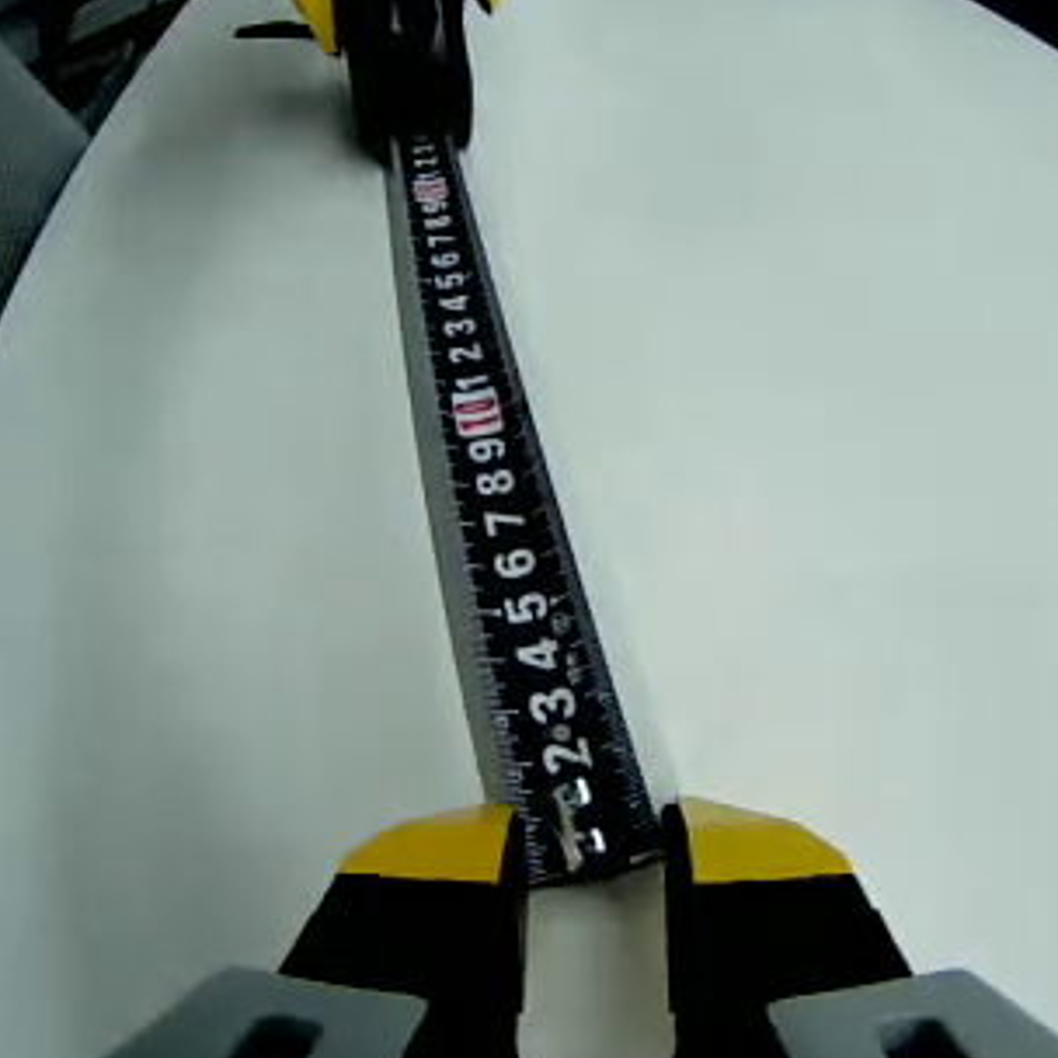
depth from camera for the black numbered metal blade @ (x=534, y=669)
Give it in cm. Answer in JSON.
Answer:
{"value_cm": 13.0}
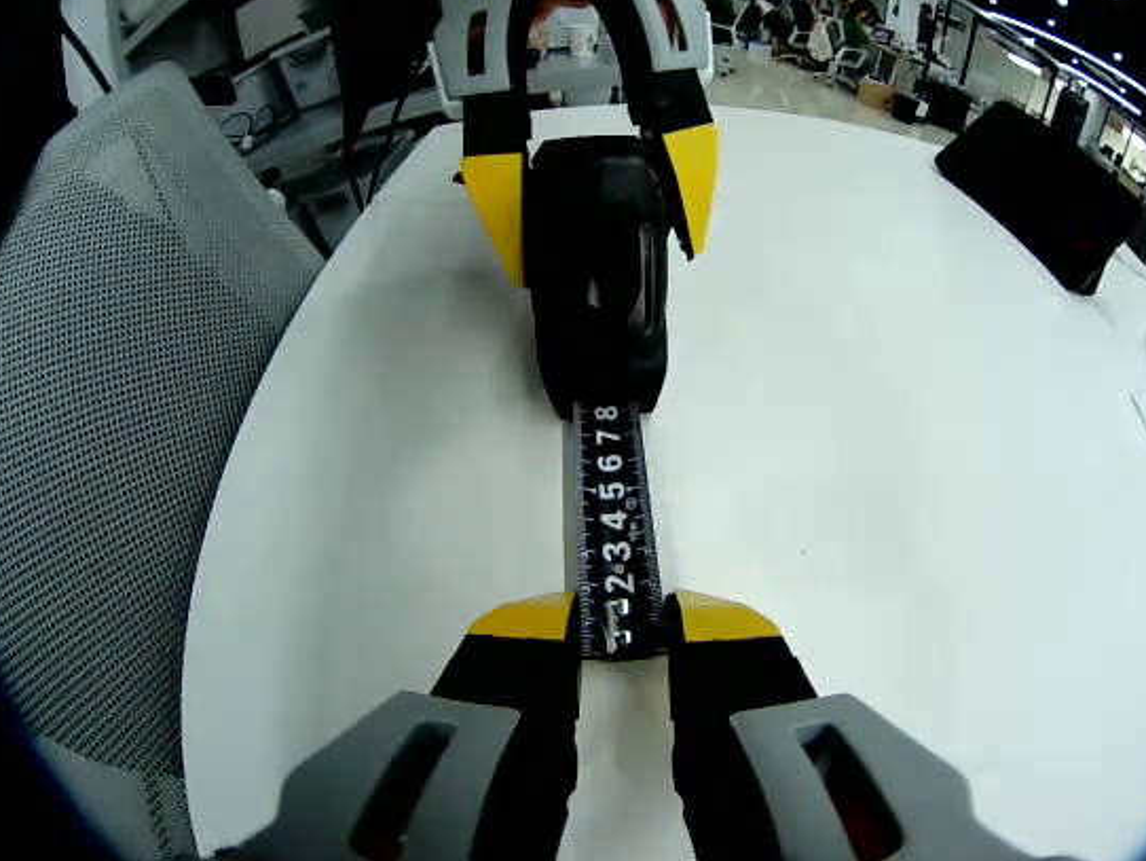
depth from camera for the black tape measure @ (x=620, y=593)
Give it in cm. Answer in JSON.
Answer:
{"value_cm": 11.8}
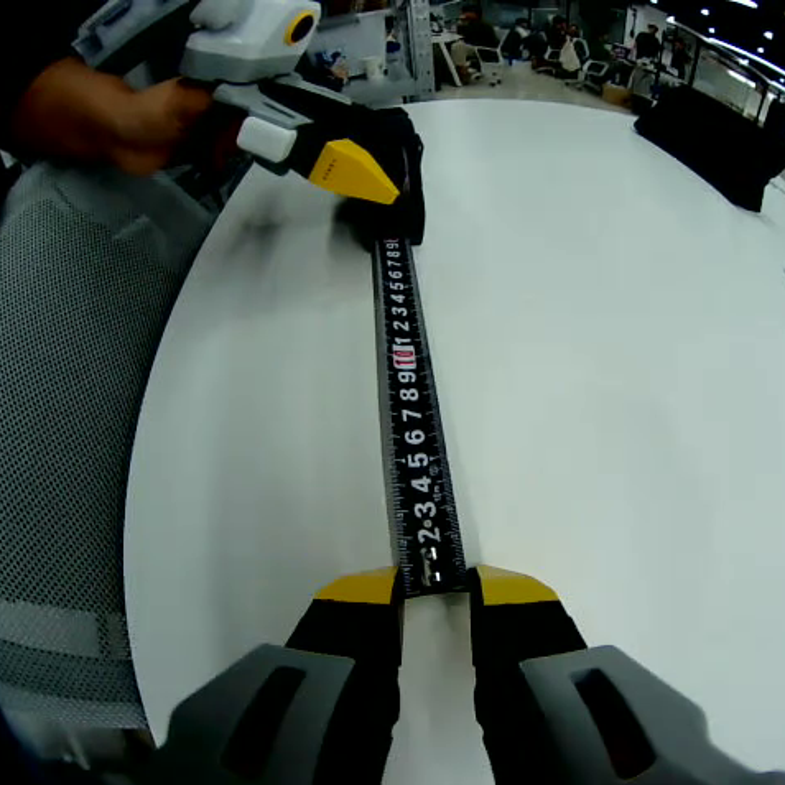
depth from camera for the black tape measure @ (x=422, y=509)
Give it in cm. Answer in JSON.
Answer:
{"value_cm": 12.1}
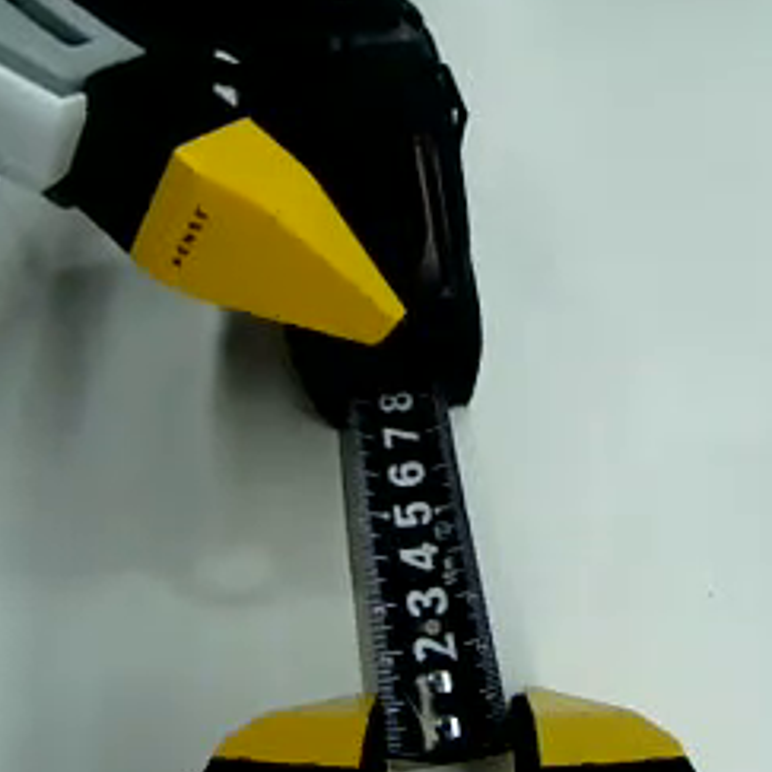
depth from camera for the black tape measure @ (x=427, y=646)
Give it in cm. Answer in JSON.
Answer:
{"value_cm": 11.7}
